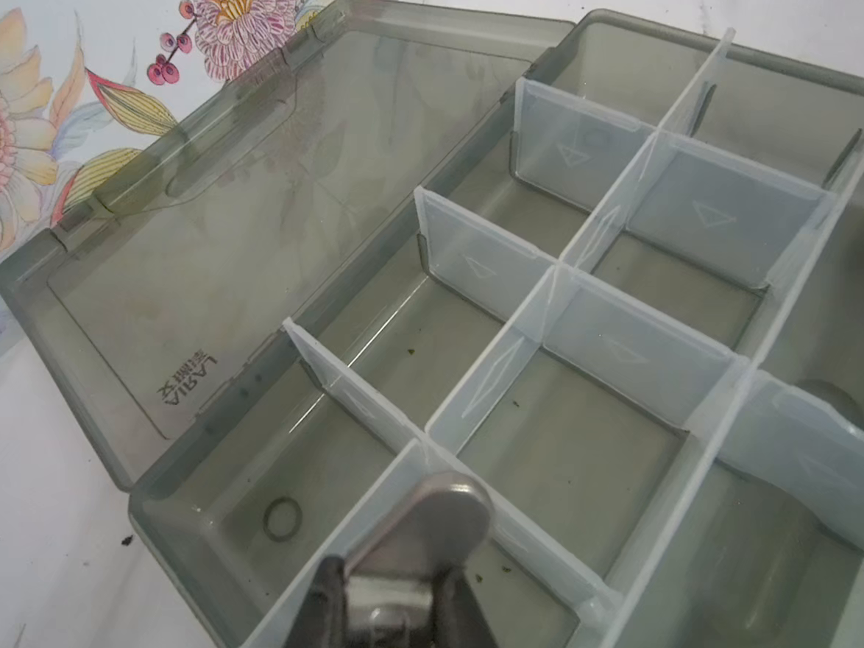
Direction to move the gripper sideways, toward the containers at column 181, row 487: left.
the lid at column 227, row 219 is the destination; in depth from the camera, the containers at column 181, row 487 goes farther
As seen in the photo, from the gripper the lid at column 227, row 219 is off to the left.
